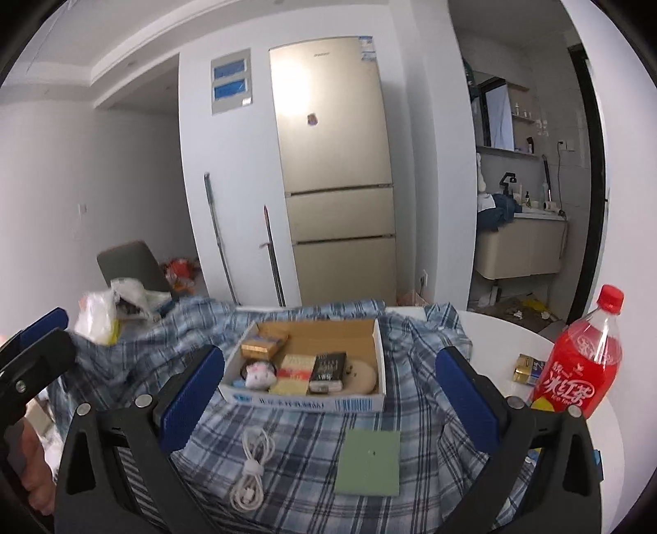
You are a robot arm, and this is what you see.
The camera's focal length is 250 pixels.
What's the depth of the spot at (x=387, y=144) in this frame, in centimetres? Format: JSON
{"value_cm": 103.7}
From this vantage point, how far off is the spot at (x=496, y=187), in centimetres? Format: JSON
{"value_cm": 147.3}
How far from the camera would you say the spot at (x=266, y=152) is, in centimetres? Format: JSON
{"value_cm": 154.5}
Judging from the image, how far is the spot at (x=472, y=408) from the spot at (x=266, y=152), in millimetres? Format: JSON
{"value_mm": 1780}
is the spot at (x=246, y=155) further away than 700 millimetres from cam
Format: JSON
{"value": true}
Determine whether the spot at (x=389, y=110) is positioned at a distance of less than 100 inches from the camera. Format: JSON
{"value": true}
